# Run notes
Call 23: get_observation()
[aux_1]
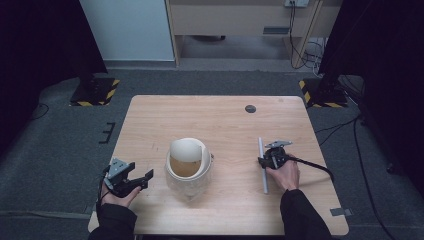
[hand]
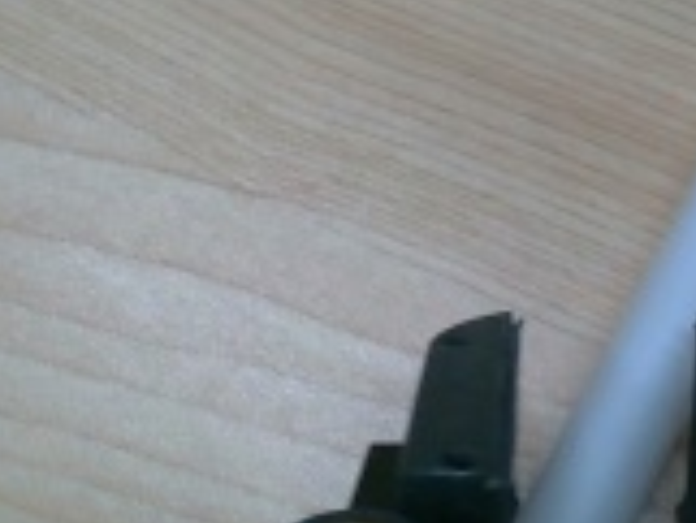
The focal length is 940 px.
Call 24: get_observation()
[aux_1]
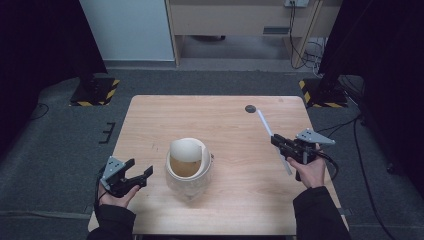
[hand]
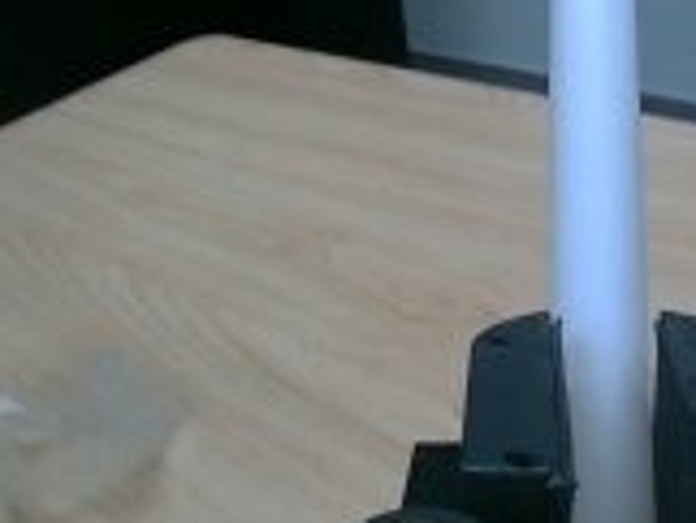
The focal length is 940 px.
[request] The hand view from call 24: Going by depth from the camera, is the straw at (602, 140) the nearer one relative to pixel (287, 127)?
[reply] yep
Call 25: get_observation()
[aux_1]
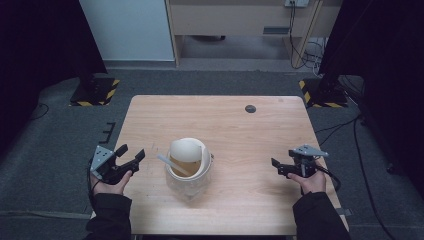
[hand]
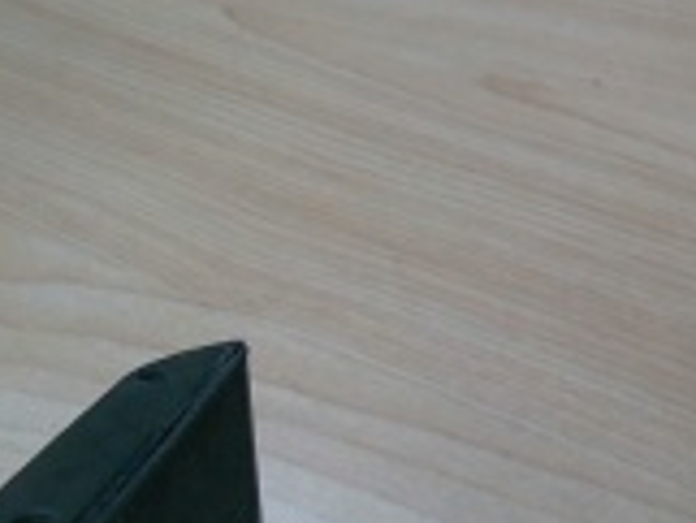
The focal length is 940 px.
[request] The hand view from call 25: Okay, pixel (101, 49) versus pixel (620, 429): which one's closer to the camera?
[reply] pixel (620, 429)
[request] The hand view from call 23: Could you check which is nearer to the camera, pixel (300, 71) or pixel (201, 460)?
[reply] pixel (201, 460)
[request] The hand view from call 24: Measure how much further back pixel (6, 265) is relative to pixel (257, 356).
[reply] 11.2 cm
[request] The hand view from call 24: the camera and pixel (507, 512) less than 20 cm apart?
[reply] yep
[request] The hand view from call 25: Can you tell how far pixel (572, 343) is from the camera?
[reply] 18.3 cm
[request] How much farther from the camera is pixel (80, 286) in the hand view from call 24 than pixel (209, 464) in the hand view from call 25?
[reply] 37.8 cm
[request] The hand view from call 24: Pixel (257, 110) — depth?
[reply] 60.2 cm
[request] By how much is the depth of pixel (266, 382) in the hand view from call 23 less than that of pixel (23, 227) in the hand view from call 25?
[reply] 12.4 cm
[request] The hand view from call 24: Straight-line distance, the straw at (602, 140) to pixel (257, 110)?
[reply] 51.3 cm
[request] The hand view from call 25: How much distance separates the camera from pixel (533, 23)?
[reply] 25.9 cm
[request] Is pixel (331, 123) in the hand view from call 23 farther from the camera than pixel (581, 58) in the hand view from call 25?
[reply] nope
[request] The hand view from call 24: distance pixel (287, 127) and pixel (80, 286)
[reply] 16.6 cm
